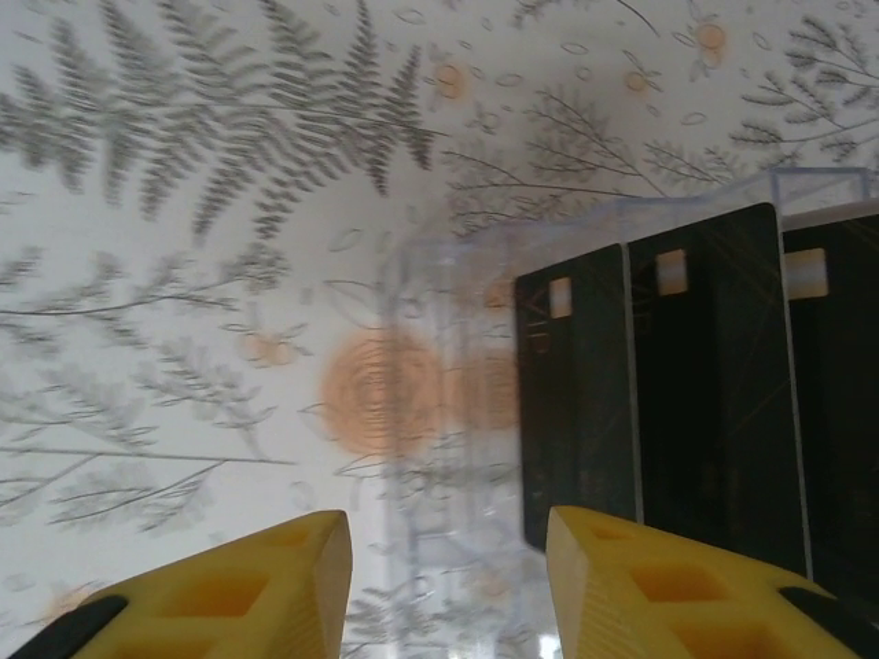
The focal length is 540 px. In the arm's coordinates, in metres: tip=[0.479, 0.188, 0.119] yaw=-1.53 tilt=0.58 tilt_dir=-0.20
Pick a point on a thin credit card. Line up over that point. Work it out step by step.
Thin credit card: pixel (718, 438)
Where the gripper would land: (403, 465)
Gap right in the image ≈ 0.069 m
Gap up in the image ≈ 0.012 m
Image right, in the arm's axes = (cos(yaw), sin(yaw)) = (cos(-1.53), sin(-1.53)) = (0.041, -0.999)
Image up, in the arm's axes = (-sin(yaw), cos(yaw)) = (0.999, 0.041)
Move = gap right · image right + gap up · image up = 0.069 · (0.041, -0.999) + 0.012 · (0.999, 0.041) = (0.015, -0.068) m
New position = tip + move = (0.479, 0.188) + (0.015, -0.068) = (0.494, 0.120) m
Distance to move = √(0.015² + (-0.068)²) = 0.070 m
Already lined up (within 0.02 m)? 0.070 ≥ 0.02, so no
